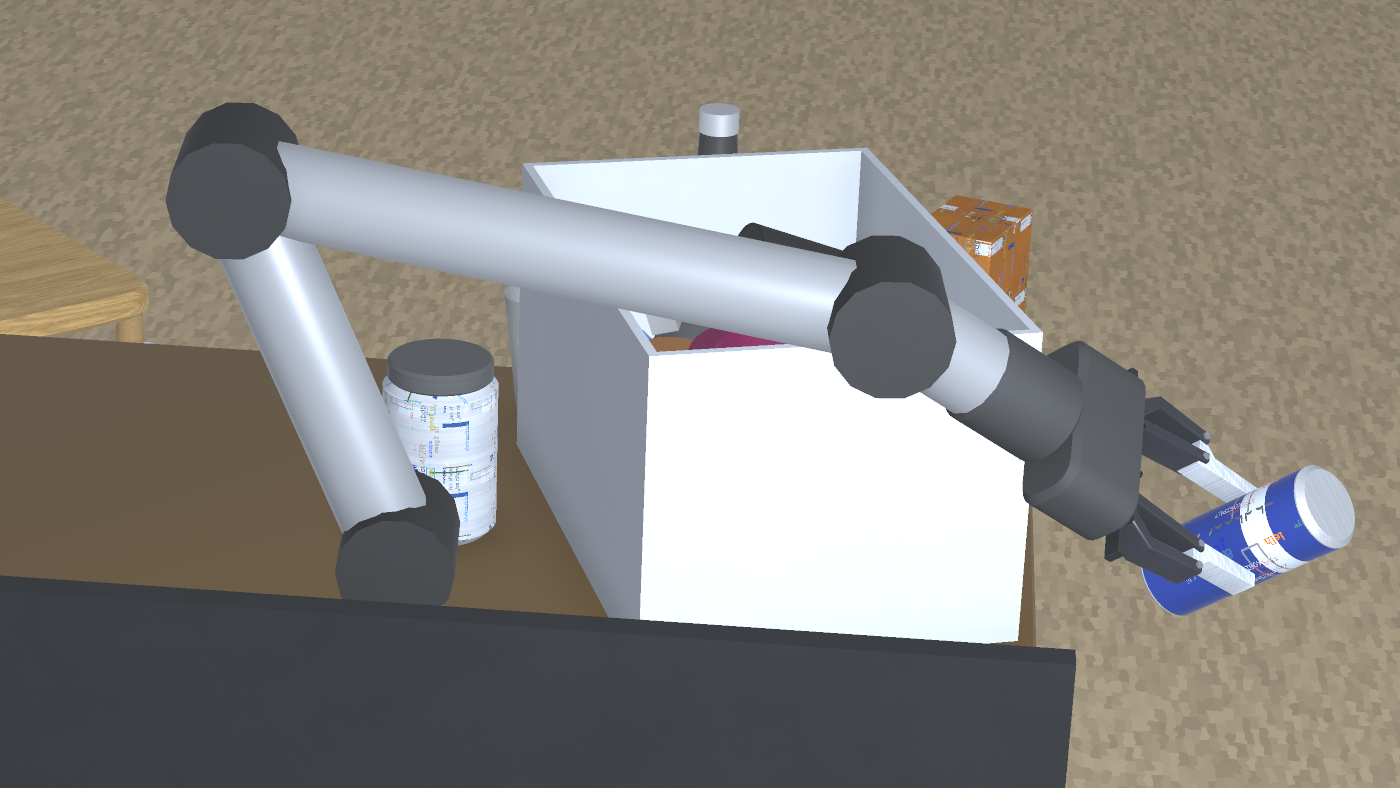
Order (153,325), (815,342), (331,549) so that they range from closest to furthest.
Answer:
(815,342) → (331,549) → (153,325)

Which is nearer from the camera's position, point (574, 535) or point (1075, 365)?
point (1075, 365)

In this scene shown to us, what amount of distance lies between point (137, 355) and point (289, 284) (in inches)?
28.64

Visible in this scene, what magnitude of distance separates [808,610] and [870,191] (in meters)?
0.408

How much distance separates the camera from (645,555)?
2.204 m

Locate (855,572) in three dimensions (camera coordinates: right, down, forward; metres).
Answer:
(0.101, 0.116, 2.248)

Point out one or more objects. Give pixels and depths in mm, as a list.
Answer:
- jar (449, 422): 2360 mm

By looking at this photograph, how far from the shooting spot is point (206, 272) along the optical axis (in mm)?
4992

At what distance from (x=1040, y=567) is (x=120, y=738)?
2241 mm

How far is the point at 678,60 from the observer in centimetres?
606.1

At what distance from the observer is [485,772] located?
6.715 ft

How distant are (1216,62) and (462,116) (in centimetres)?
139.9

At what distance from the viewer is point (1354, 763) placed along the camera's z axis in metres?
3.733

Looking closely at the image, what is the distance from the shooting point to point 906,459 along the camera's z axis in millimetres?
2226

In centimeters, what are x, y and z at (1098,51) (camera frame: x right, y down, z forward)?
(71.6, -61.5, 621.3)

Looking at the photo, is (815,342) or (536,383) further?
(536,383)

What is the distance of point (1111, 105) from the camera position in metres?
5.914

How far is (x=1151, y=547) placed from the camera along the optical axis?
203.3cm
